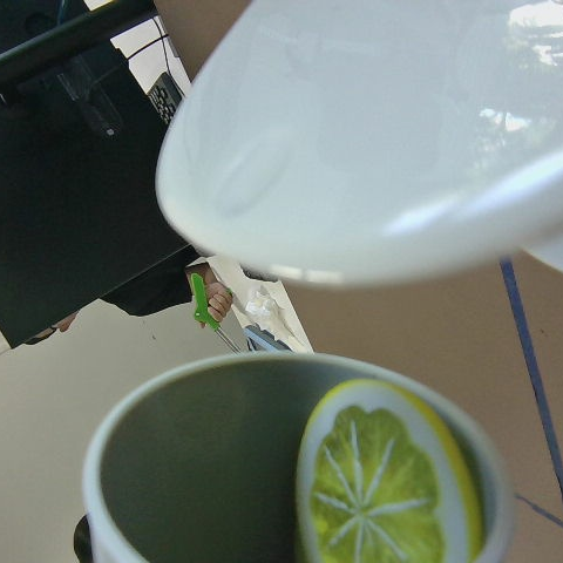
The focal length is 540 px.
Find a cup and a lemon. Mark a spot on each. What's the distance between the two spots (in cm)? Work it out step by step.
Cup: pixel (197, 468), depth ~ 14.7 cm
Lemon: pixel (385, 481), depth ~ 13.2 cm
Difference in the image plane ~ 4.7 cm
Depth difference = 14.7 - 13.2 = 1.5 cm
Total distance = sqrt(difference in the image plane**2 + depth difference**2) = sqrt(4.7**2 + 1.5**2) = 4.9 cm
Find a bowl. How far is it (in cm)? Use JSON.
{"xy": [385, 151], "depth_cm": 9.1}
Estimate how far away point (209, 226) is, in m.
0.093
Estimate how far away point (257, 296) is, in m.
1.225
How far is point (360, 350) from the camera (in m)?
0.681
